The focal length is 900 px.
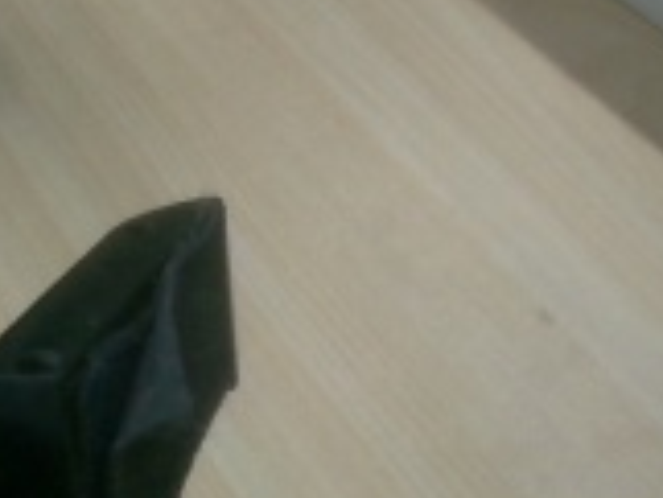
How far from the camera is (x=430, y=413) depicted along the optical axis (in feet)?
0.670

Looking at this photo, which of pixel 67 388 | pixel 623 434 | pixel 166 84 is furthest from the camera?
pixel 166 84

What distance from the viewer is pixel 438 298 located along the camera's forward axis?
0.217 metres

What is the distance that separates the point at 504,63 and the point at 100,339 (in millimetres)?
195

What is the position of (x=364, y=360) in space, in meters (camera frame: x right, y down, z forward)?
(0.009, 0.026, 0.214)

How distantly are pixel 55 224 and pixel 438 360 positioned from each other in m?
0.111

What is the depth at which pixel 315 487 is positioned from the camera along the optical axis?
20.2cm

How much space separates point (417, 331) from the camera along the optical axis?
21.4cm

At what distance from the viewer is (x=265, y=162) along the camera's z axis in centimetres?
24.8

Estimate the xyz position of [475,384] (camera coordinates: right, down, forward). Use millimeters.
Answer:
(33, 31, 205)

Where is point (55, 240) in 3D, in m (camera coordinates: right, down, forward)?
(-0.071, -0.003, 0.249)

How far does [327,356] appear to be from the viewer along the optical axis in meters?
0.216

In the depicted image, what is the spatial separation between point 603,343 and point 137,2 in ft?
0.589

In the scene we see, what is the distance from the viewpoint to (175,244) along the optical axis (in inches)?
3.53

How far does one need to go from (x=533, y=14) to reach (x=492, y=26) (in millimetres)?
13

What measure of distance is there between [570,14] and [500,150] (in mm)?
52

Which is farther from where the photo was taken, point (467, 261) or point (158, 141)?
point (158, 141)

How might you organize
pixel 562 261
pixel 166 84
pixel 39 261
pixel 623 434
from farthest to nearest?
1. pixel 166 84
2. pixel 39 261
3. pixel 562 261
4. pixel 623 434

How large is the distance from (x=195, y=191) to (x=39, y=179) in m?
0.046

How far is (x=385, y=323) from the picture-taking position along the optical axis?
0.713ft

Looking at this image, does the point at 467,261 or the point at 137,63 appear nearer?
the point at 467,261

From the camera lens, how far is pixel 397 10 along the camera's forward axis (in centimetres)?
26.5

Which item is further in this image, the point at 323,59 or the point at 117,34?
the point at 117,34
